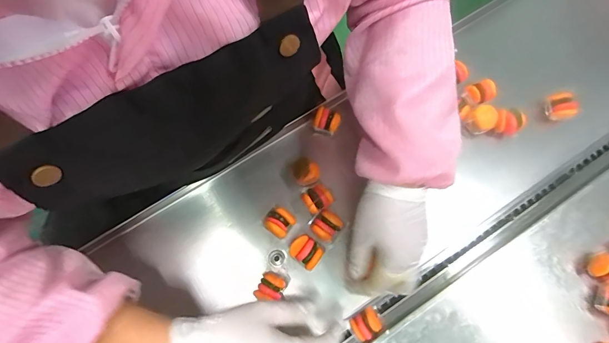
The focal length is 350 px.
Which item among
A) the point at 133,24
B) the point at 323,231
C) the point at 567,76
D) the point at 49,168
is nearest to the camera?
the point at 133,24

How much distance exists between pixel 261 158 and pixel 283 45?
41.4 cm

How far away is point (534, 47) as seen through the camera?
55.75 inches

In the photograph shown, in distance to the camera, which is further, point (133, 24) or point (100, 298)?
point (100, 298)

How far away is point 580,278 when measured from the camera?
40.2 cm

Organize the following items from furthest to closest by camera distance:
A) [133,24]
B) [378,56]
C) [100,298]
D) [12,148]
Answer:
[378,56], [100,298], [12,148], [133,24]

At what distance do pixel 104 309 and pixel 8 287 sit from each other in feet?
0.24

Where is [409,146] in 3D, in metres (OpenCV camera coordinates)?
(0.092, -0.022, 0.304)

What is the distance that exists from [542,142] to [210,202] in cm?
142.7

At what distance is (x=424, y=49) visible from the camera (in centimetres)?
31.4

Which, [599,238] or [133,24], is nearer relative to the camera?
[133,24]

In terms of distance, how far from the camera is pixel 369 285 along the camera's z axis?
344 millimetres

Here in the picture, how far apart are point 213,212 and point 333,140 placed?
261 mm

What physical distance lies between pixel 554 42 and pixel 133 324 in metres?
1.64

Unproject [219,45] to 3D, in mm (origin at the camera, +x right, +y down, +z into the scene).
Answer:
(-53, -79, 218)

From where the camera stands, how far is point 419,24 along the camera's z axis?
315 mm

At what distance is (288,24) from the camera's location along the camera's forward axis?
0.22 m

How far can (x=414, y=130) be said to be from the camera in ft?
1.01

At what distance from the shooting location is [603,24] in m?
1.12

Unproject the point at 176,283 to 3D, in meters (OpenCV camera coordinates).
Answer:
(-0.153, 0.133, 0.414)

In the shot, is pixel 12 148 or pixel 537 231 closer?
pixel 12 148

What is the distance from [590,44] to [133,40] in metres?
1.53

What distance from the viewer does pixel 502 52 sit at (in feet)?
5.14
